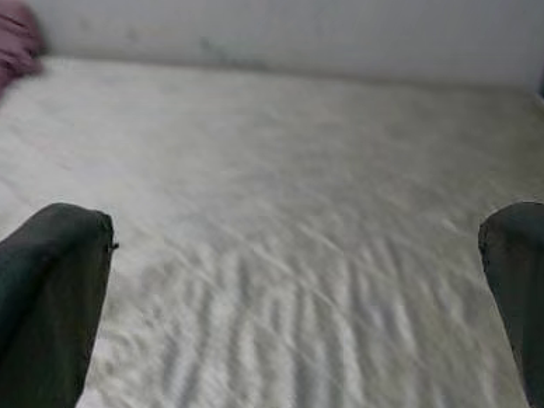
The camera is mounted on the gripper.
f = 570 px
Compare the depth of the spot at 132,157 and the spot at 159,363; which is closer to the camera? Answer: spot at 159,363
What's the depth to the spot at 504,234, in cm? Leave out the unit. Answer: 10
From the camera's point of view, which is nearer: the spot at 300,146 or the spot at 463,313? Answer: spot at 463,313
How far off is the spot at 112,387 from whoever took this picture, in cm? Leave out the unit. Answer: 58
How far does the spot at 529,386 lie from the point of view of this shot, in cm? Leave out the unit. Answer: 9
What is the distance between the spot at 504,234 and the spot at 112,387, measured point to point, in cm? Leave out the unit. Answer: 55
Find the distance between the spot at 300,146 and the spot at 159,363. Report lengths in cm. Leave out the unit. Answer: 56
